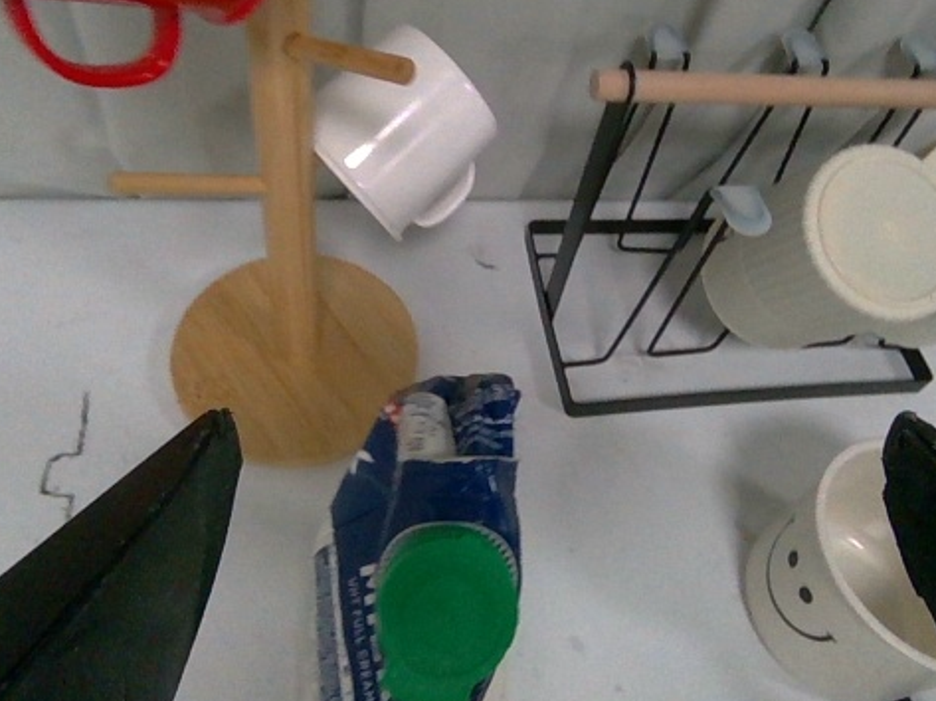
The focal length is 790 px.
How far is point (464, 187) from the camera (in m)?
0.38
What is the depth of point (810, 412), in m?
0.45
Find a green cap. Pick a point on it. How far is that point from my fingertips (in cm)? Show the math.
Where the fingertips would meet: pixel (544, 418), depth: about 10.2 cm
Green cap: pixel (446, 577), depth: about 16.2 cm
Ahead = object depth - fingertip depth = 16.2 - 10.2 = 6.0 cm
Right of the fingertips: about -1.5 cm
Down from the fingertips: about 4.5 cm
Straight-line distance = sqrt(ahead^2 + right^2 + down^2) = sqrt(6.0^2 + (-1.5)^2 + 4.5^2) = 7.6 cm
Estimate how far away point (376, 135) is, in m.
0.31
